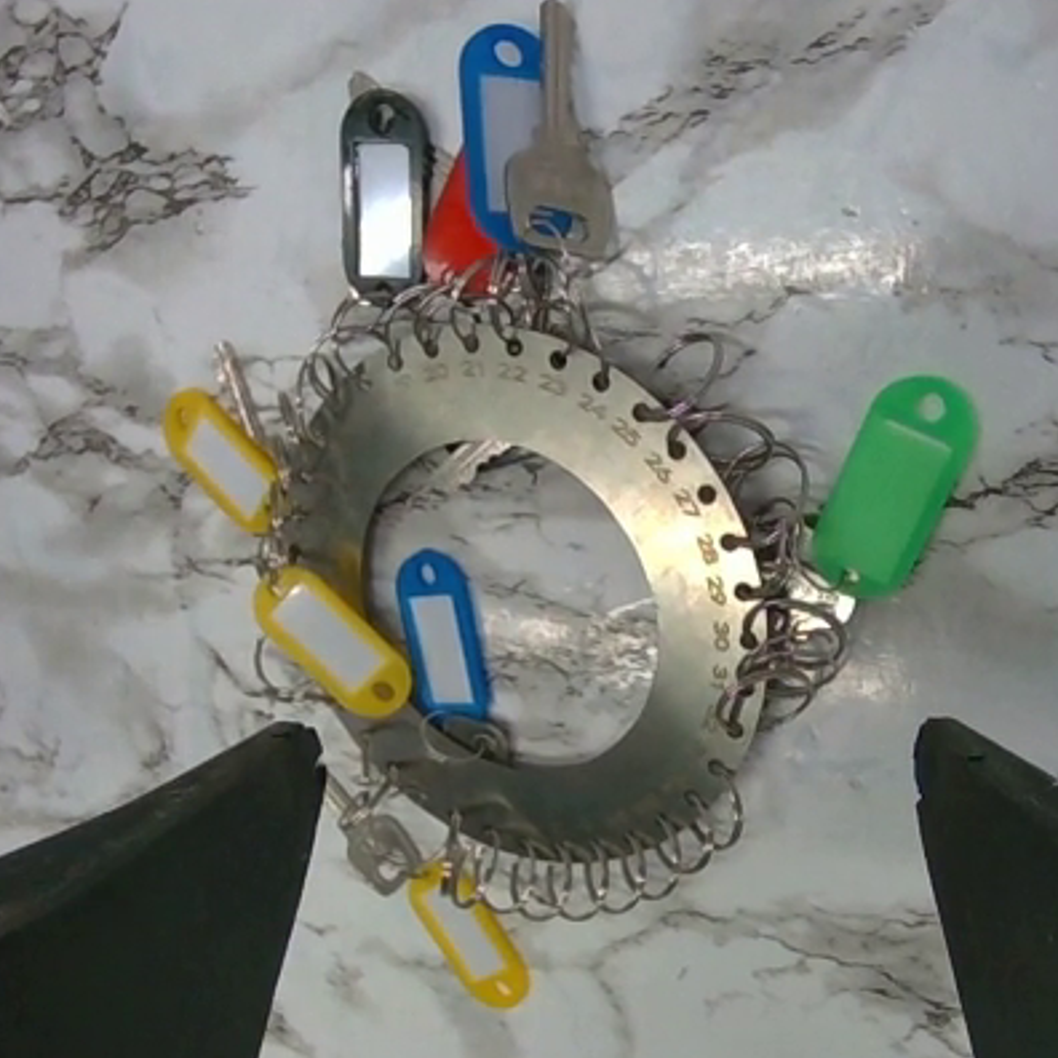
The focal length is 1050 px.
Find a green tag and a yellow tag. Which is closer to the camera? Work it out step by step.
Green tag: pixel (917, 442), depth: about 21.5 cm
Yellow tag: pixel (305, 615), depth: about 27.4 cm
Depths: 21.5 < 27.4
Closer: green tag
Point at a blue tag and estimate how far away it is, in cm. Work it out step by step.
Pixel: (436, 602)
Edge pixels: (427, 550), (456, 713)
Apparent span = sqrt((456 - 427)^2 + (713 - 550)^2) = 166 px
True span: about 4.4 cm
Depth = focal length * true span / apparent span = 1050 * 4.4 / 166 = 27.8 cm
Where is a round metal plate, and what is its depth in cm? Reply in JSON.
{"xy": [549, 399], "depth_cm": 23.6}
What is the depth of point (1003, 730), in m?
0.226
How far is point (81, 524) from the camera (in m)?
0.327
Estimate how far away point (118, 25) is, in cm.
27.1
